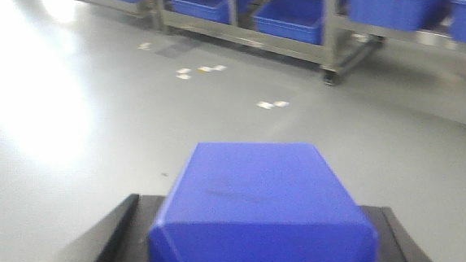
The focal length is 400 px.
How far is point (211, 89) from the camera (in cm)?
220.9
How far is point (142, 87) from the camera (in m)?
2.275
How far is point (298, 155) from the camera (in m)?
0.121
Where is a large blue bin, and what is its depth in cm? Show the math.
Position in the image: (263, 246)
Opposite edges: (149, 249), (375, 249)
Apparent size = 375 - 149 = 226 px
Physical size ≈ 4.5 cm
Depth = focal length · physical size / apparent size = 400 · 4.5 / 226 = 8.0 cm
